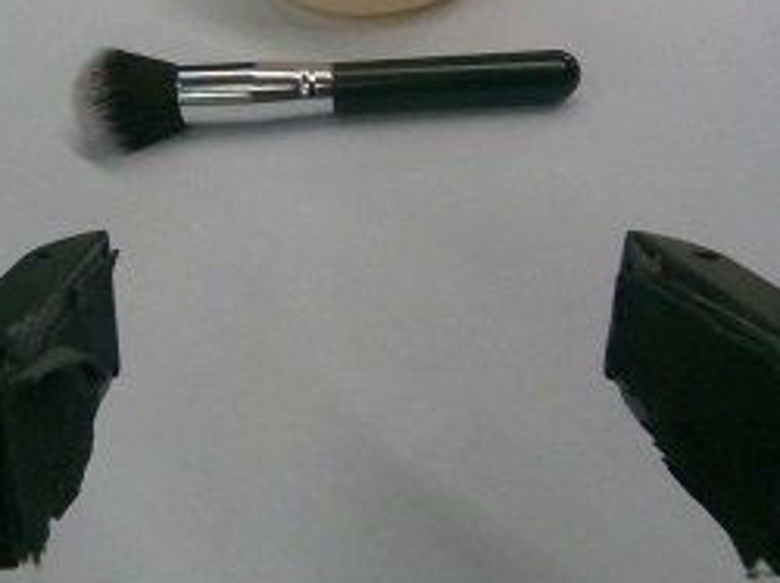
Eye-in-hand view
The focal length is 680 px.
If this photo were rotated a full 360 degrees, would the brush handle at x=491, y=79 end up to the right or left of the makeup brush at x=145, y=95?
[1] right [2] left
[1]
Suppose a coordinate system puts the makeup brush at x=145, y=95 at a higher x than the brush handle at x=491, y=79. Toward which image side, right or left, does x increase?
[1] right [2] left
[2]
